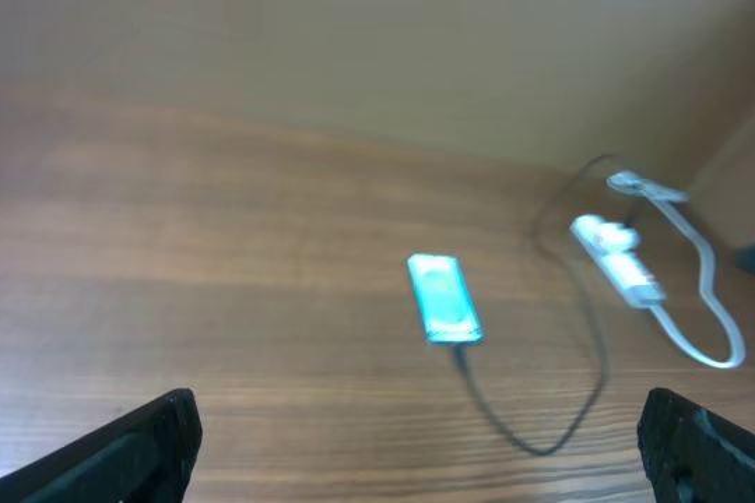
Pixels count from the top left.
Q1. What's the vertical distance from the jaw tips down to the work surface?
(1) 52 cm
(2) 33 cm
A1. (2)

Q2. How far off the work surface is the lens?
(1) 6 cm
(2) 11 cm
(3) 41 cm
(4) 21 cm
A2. (3)

